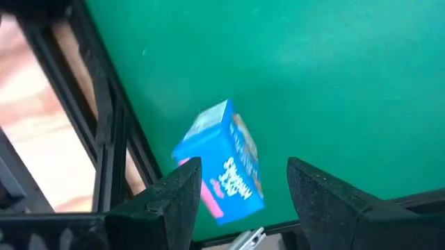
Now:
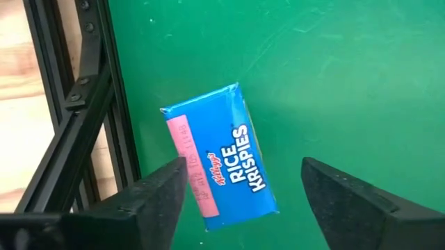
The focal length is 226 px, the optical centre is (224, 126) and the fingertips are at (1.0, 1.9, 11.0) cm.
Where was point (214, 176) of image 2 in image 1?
[216, 193]
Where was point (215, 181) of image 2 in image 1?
[217, 196]
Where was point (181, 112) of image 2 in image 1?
[186, 155]
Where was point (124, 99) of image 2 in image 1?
[137, 122]
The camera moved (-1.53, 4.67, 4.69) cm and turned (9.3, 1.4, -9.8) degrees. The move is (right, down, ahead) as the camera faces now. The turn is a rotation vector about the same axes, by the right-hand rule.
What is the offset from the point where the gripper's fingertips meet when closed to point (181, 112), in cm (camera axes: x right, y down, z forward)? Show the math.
Same point in image 1: (186, 155)
Lens distortion: small
Without the rotation = (186, 155) rotated by (-9.3, -1.4, 9.8) degrees = (171, 186)
Shift in y = 186 - 112 = 74 px
Pixels from centre = 186 - 126 = 60 px
Depth = (focal length · move down - pixels from centre · move ahead) / shift = (226 · 4.67 - 60 · 4.69) / 74 = (1055.42 - 281.4) / 74 = 774.02 / 74 = 10.5 cm
Right of the camera = (x - centre x) · depth / focal length = (181 - 224) · 10.5 / 226 = -2.0 cm
Down from the camera = (y - centre y) · depth / focal length = (112 - 126) · 10.5 / 226 = -0.7 cm
From the fingertips = (right, down, depth) - fingertips = (-2.0, -0.7, 10.5) - (1.0, 1.9, 11.0) = (-3.0, -2.6, -0.5) cm
Between the fingers? no
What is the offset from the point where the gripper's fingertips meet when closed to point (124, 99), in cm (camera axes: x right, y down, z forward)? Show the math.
Same point in image 1: (137, 122)
Lens distortion: small
Without the rotation = (137, 122) rotated by (-9.3, -1.4, 9.8) degrees = (129, 143)
Shift in y = 143 - 99 = 44 px
Pixels from centre = 143 - 126 = 17 px
Depth = (focal length · move down - pixels from centre · move ahead) / shift = (226 · 4.67 - 17 · 4.69) / 44 = (1055.42 - 79.73) / 44 = 975.69 / 44 = 22.2 cm
Right of the camera = (x - centre x) · depth / focal length = (124 - 224) · 22.2 / 226 = -9.8 cm
Down from the camera = (y - centre y) · depth / focal length = (99 - 126) · 22.2 / 226 = -2.7 cm
From the fingertips = (right, down, depth) - fingertips = (-9.8, -2.7, 22.2) - (1.0, 1.9, 11.0) = (-10.8, -4.6, 11.2) cm
Between the fingers? no
